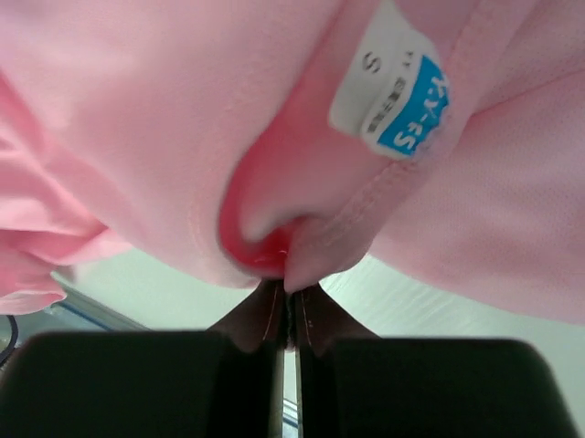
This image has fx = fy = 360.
Looking through the camera, the size label at x=391, y=114 is about 9.1cm away.
Measured in 3D, the distance from the size label at x=391, y=114 to the pink tee at x=137, y=109 is 8.8cm.
Between the pink tee at x=137, y=109 and the point at x=218, y=357, the one more in the foreground is the point at x=218, y=357.
The camera is separated from the point at x=77, y=253 by 26.3cm.
